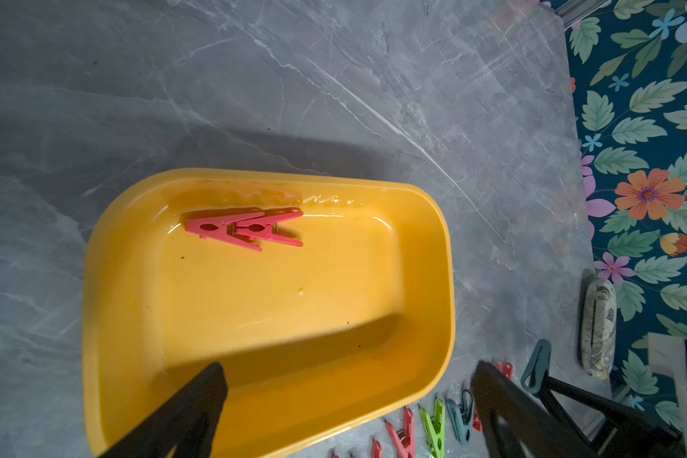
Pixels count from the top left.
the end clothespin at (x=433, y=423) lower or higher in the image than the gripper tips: Lower.
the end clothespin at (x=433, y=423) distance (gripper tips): 26.2 centimetres.
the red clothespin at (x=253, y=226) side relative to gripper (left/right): Left.
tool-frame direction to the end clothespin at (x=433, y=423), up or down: Down.
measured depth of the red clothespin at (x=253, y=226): 20.7 centimetres.
